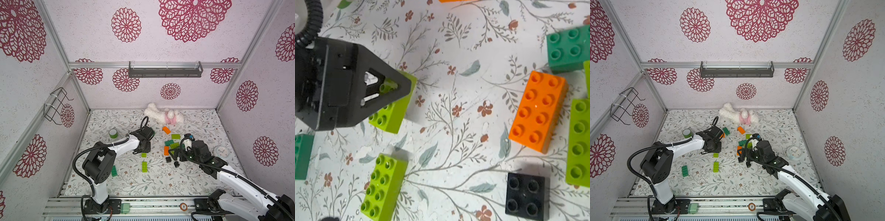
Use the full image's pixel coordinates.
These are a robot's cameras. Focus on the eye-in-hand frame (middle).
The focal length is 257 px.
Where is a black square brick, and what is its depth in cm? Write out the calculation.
Pixel: (526, 197)
Edges: (506, 195), (546, 198)
Apparent size = sqrt((546 - 506)**2 + (198 - 195)**2) = 40 px
Real size ~ 3.3 cm
Depth = focal length * real size / apparent size = 257 * 3.3 / 40 = 21.2 cm
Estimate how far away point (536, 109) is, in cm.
22.7
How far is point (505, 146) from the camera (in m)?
0.253
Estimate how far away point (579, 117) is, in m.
0.208
